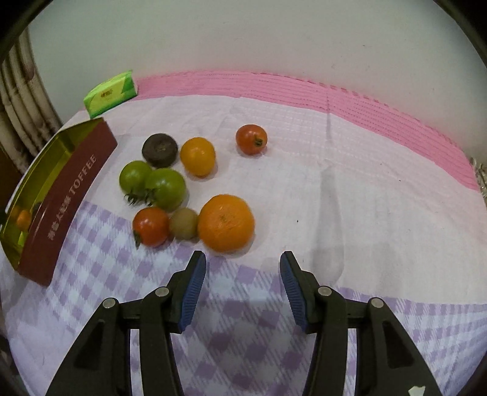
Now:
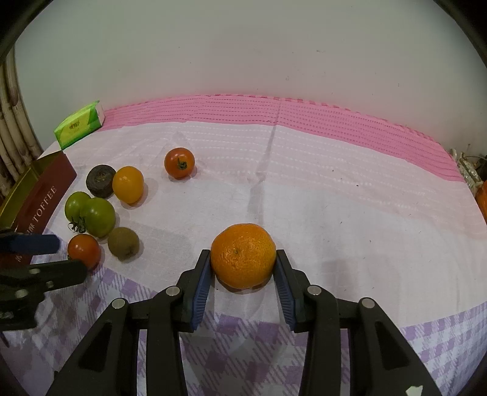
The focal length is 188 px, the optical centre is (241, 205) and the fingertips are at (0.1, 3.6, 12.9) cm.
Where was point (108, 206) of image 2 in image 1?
[179, 178]
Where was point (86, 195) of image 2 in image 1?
[146, 165]
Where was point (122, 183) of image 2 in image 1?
[195, 154]
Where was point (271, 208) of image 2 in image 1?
[341, 192]
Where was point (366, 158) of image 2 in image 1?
[405, 156]
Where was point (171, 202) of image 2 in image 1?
[246, 178]
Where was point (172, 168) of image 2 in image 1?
[246, 144]
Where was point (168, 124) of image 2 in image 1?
[220, 98]
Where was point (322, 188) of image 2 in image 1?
[375, 179]
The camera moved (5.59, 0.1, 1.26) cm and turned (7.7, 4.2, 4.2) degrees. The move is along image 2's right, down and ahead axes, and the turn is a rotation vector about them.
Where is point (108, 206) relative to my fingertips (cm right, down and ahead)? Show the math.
In image 1: (179, 178)
Lens distortion: too large to triangulate
Estimated depth ≈ 13.5 cm
Right of the camera ≈ -11.8 cm
Down from the camera ≈ 0.2 cm
Offset = (right, down, depth) − fingertips = (-11.8, 0.2, 13.5) − (0.1, 3.6, 12.9) = (-11.9, -3.4, 0.6) cm
Would the fingertips close on that exact spot? no
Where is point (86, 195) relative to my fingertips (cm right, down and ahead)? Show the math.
In image 1: (146, 165)
Lens distortion: too large to triangulate
Estimated depth ≈ 14.2 cm
Right of the camera ≈ -15.7 cm
Down from the camera ≈ -1.0 cm
Offset = (right, down, depth) − fingertips = (-15.7, -1.0, 14.2) − (0.1, 3.6, 12.9) = (-15.8, -4.6, 1.3) cm
Would the fingertips close on that exact spot? no
